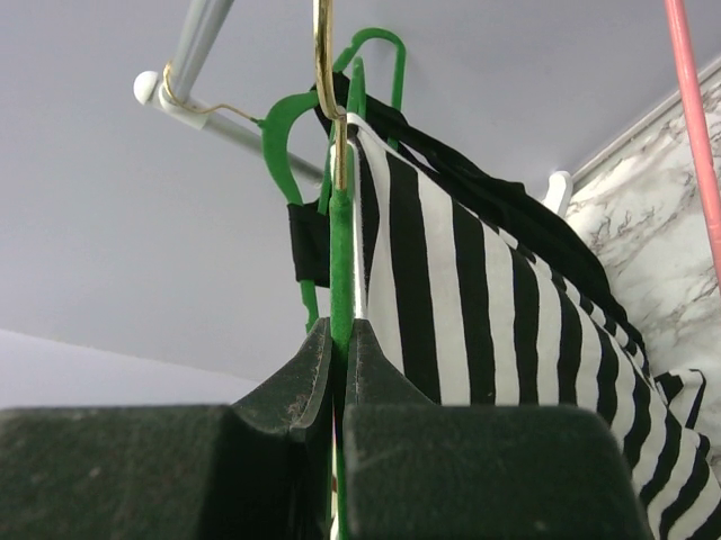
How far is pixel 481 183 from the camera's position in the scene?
1.607 ft

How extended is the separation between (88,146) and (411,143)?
432mm

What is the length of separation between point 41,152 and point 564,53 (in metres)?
0.689

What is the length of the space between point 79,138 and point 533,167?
25.19 inches

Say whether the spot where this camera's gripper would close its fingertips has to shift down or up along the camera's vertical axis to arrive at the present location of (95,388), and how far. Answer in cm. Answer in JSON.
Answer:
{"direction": "down", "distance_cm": 21.1}

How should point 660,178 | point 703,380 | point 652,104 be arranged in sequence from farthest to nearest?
point 652,104, point 660,178, point 703,380

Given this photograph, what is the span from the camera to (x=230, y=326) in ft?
2.998

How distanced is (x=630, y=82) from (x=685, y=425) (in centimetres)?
43.5

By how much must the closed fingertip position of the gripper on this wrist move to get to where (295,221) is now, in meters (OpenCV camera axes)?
(-0.048, -0.061, 0.206)

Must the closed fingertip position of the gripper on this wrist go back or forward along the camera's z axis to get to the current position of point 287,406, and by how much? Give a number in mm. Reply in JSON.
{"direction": "back", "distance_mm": 70}

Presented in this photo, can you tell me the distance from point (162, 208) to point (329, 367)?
0.652 meters

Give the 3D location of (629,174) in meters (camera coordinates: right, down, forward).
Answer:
(0.365, -0.134, 0.602)

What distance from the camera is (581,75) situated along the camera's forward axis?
57.3 cm

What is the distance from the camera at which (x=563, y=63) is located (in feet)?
1.837

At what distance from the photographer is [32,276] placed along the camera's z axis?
2.435 feet

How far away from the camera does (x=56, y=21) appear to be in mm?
463

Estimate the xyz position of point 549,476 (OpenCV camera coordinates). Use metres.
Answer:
(0.013, 0.014, 0.031)

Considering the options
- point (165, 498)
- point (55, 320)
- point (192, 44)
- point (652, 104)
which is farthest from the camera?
point (55, 320)

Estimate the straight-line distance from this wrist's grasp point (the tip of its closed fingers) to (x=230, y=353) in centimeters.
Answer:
90.6

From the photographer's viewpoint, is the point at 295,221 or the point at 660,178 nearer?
the point at 295,221

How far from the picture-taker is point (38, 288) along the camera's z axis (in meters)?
0.767

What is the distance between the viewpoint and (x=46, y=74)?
50.3 cm

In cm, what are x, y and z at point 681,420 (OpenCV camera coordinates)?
(32.2, 15.0, 44.3)

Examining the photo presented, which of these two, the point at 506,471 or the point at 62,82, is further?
the point at 62,82

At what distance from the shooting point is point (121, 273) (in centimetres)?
76.5

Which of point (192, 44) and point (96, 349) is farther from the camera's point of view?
point (96, 349)

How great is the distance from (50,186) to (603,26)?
759 millimetres
